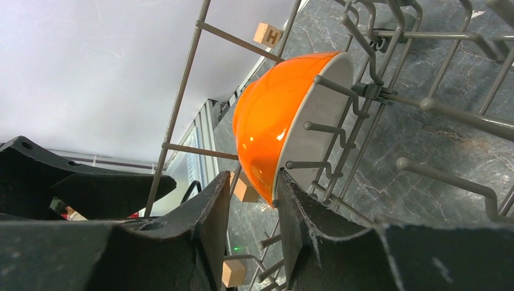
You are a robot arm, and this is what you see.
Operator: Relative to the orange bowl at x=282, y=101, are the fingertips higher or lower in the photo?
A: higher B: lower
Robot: B
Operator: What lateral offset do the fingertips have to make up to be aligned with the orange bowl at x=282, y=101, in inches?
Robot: right by 0.6 inches
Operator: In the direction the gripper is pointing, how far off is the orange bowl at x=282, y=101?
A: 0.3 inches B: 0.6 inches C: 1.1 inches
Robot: C
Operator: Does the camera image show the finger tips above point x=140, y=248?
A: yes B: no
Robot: A
